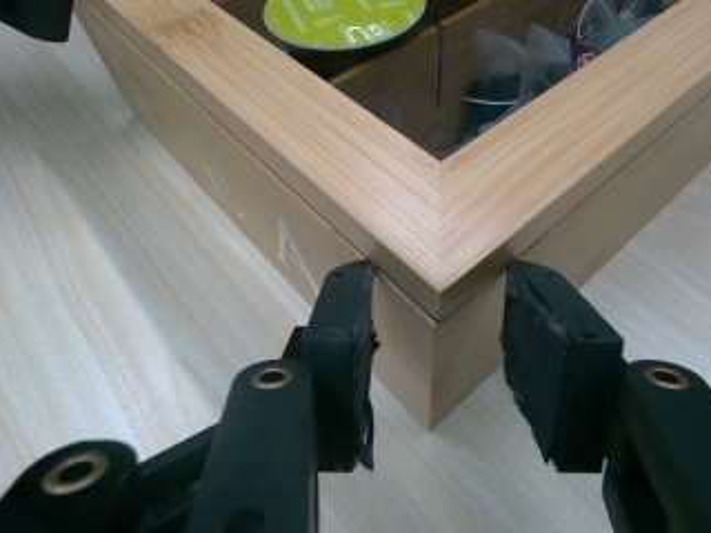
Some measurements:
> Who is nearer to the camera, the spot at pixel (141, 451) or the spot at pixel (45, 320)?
The spot at pixel (141, 451)
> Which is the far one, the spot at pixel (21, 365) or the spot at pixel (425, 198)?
The spot at pixel (21, 365)
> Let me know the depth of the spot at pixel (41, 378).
Roughly 18.5 cm
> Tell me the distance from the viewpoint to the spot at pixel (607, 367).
Roughly 6.7 cm
